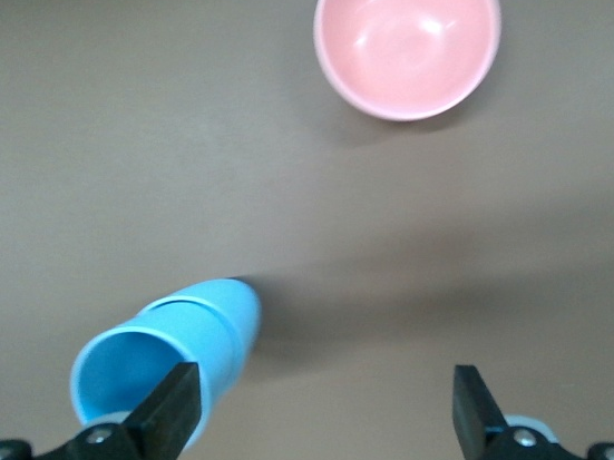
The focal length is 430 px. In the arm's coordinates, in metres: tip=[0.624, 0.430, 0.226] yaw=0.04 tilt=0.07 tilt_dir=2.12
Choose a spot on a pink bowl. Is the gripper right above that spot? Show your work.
Pink bowl: pixel (407, 19)
Where the gripper would land: (354, 271)
Gap right in the image ~ 0.049 m
Gap up in the image ~ 0.216 m
Image right, in the arm's axes = (cos(yaw), sin(yaw)) = (cos(0.04), sin(0.04)) = (0.999, 0.040)
Image up, in the arm's axes = (-sin(yaw), cos(yaw)) = (-0.040, 0.999)
Move = gap right * image right + gap up * image up = 0.049 * (0.999, 0.040) + 0.216 * (-0.040, 0.999) = (0.040, 0.218) m
Target = tip + move = (0.624, 0.430) + (0.040, 0.218) = (0.664, 0.648) m
Length of the move = sqrt(0.040**2 + 0.218**2) = 0.222 m
Lined up (within 0.02 m)? 0.222 >= 0.02, so no
